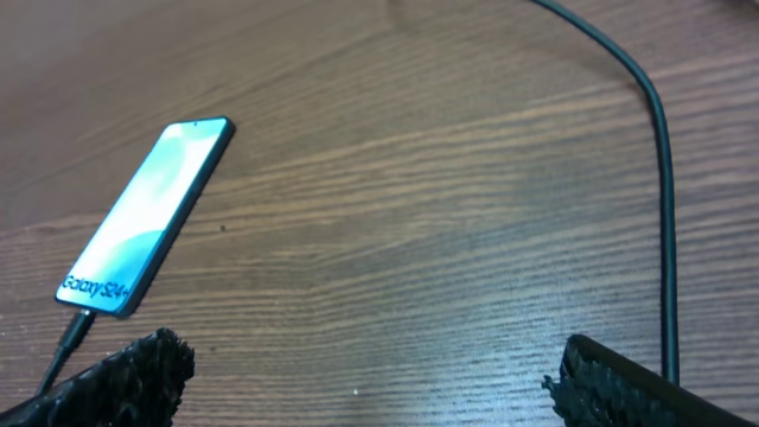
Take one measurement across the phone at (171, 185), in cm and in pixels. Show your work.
Physical size ≈ 15.8 cm
Endpoints: (89, 309), (217, 118)
Apparent size = √((217 - 89)² + (309 - 118)²) = 230 px
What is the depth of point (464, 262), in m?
0.173
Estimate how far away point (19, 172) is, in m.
0.406
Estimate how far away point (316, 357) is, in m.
0.174
